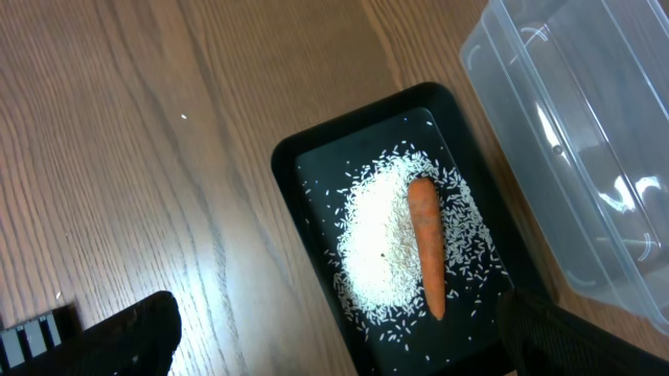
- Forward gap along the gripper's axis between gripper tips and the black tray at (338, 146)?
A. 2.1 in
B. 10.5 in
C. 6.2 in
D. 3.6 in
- B
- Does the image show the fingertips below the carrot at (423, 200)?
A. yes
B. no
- A
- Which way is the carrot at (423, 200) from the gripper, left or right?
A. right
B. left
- A
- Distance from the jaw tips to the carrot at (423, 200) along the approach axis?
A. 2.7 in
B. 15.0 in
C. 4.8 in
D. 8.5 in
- D
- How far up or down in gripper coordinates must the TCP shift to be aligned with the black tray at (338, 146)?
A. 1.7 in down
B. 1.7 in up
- A
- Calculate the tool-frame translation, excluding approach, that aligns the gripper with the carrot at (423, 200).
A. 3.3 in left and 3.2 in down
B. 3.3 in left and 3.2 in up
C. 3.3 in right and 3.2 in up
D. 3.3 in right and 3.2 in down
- D
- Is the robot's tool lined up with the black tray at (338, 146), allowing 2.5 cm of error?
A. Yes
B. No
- B
